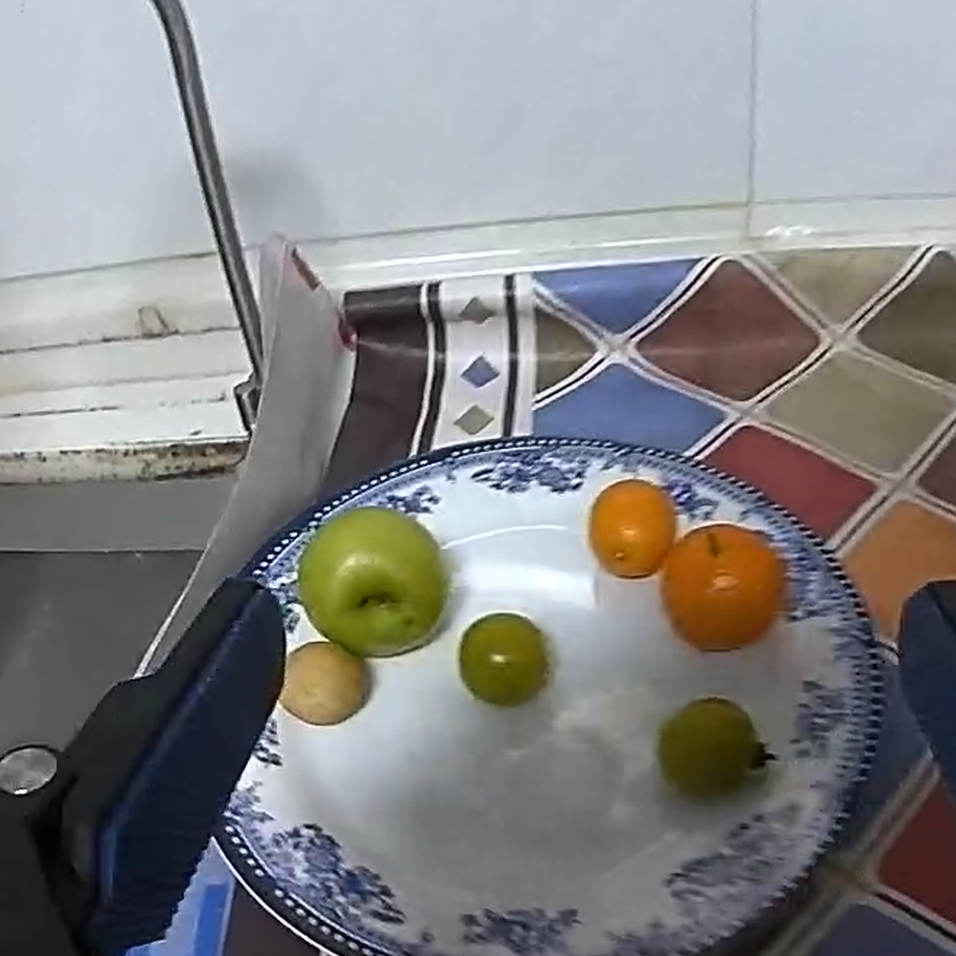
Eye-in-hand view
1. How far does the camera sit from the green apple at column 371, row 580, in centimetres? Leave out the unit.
26.4
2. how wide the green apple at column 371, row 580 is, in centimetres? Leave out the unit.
4.8
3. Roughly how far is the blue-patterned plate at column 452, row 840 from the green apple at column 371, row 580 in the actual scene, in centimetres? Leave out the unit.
8.4
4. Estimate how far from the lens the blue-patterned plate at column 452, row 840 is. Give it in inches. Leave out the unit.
8.8
